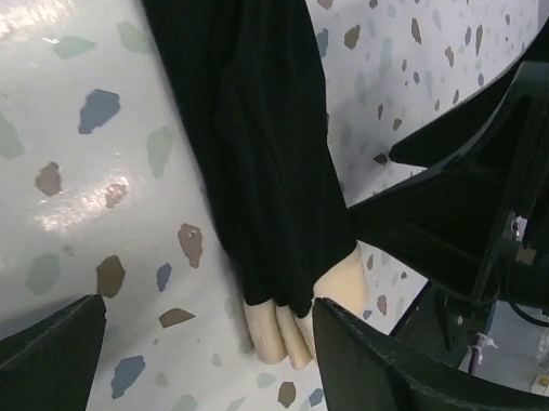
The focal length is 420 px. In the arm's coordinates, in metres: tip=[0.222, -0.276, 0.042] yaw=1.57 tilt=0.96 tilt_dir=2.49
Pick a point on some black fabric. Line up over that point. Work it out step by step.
Black fabric: at (235, 37)
Spot straight below the gripper: (155, 286)
Gap right in the image ~ 0.027 m
Gap up in the image ~ 0.100 m
Image right, in the arm's axes = (cos(yaw), sin(yaw)) = (cos(1.57), sin(1.57)) = (0.001, 1.000)
Image up, in the arm's axes = (-sin(yaw), cos(yaw)) = (-1.000, 0.001)
Move = gap right * image right + gap up * image up = 0.027 * (0.001, 1.000) + 0.100 * (-1.000, 0.001) = (-0.100, 0.027) m
New position = tip + move = (0.222, -0.276) + (-0.100, 0.027) = (0.122, -0.249) m
Distance to move = sqrt((-0.100)**2 + 0.027**2) = 0.104 m
Lined up before the move (within 0.02 m)? 0.104 >= 0.02, so no
